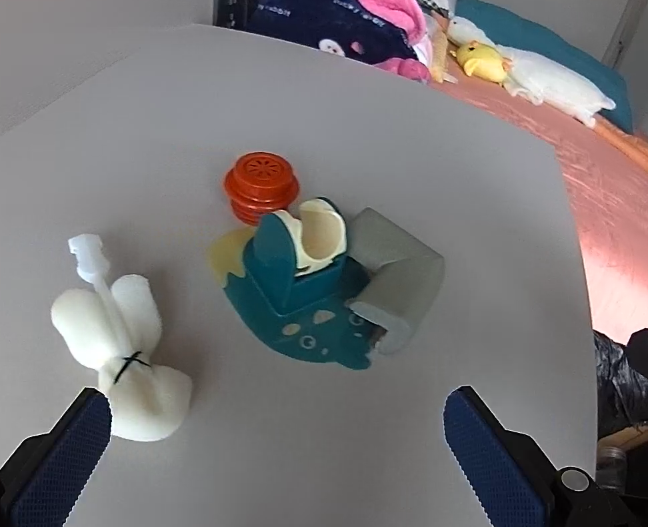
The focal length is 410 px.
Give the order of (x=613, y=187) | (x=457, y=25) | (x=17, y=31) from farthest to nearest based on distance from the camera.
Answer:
(x=457, y=25) → (x=613, y=187) → (x=17, y=31)

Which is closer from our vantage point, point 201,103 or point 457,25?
point 201,103

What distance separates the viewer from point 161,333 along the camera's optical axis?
18.8cm

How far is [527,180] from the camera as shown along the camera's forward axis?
0.36m

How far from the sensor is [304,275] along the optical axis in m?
0.20

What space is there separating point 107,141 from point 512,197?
0.34 meters

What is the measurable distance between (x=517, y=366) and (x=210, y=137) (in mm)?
268

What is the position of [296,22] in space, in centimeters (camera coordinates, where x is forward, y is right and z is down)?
(53.9, -3.2, -36.1)

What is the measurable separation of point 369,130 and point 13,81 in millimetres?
314

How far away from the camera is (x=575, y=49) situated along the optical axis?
1.56 metres

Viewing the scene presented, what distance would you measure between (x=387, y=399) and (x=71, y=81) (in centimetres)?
38.6

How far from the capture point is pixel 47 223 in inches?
8.45

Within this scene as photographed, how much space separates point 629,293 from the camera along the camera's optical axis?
84.2 cm

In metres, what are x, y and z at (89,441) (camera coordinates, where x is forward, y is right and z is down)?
(0.084, -0.058, 0.044)

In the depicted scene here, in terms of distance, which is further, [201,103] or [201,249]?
[201,103]

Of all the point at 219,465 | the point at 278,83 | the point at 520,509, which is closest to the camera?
the point at 520,509

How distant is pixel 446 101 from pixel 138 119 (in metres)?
0.33

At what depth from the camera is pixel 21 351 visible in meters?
0.16

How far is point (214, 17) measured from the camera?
1.654 ft

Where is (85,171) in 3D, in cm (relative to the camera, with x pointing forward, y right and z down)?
(25.0, -16.6, -6.8)

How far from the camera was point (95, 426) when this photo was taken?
87 millimetres

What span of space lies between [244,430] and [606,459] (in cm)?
56.8

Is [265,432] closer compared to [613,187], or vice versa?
[265,432]
